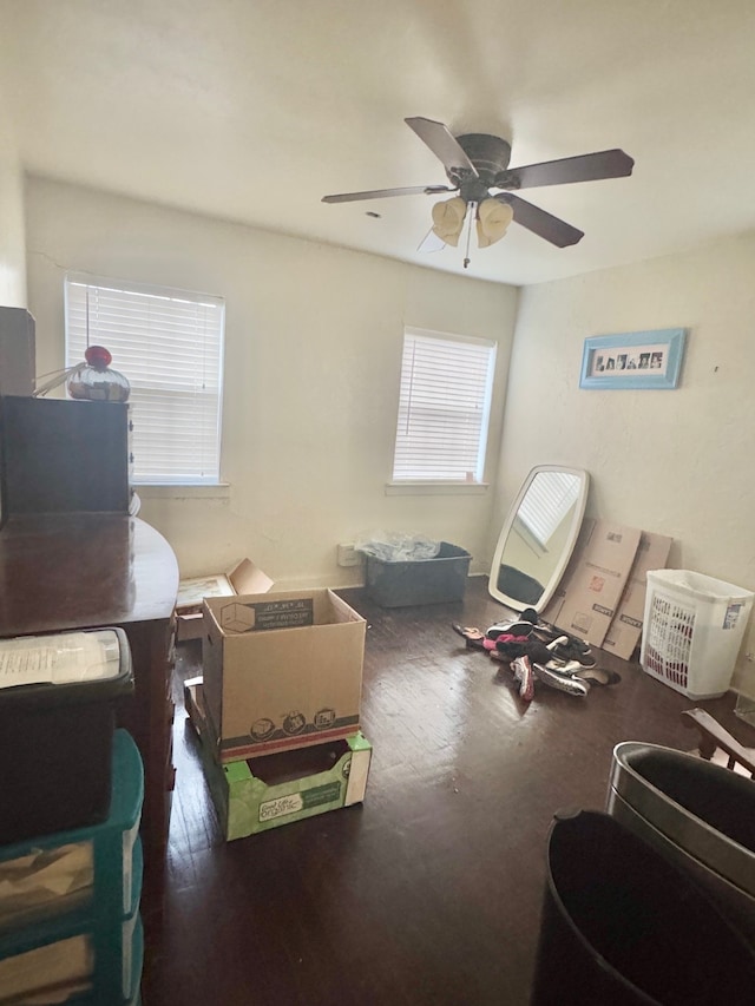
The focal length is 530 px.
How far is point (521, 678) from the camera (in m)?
2.78
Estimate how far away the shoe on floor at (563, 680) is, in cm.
279.9
